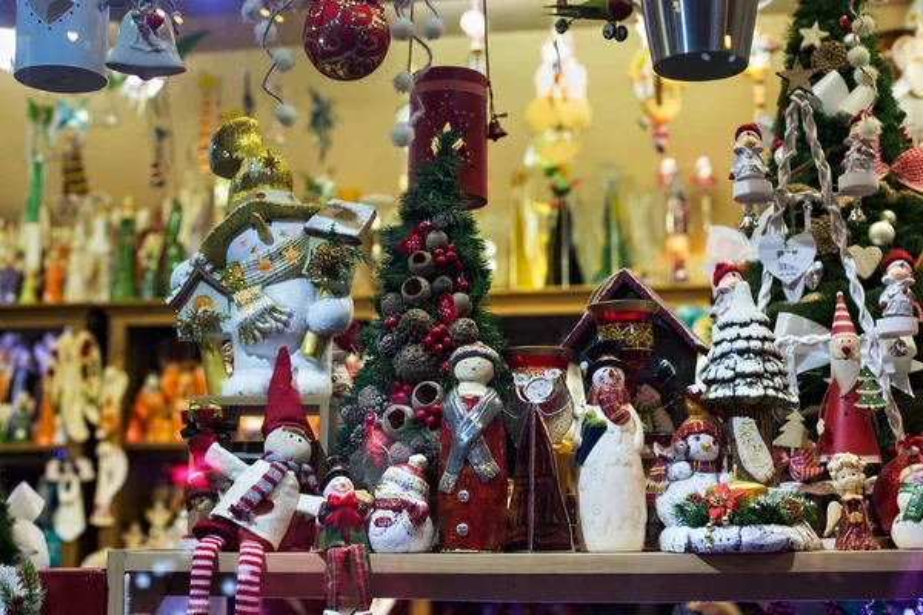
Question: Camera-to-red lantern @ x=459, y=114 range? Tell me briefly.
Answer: 2.57 m, roughly.

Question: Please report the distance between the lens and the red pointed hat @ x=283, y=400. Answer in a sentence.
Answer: It's roughly 2.36 m from the lens.

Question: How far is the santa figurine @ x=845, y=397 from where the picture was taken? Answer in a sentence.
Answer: It's about 2.35 m away.

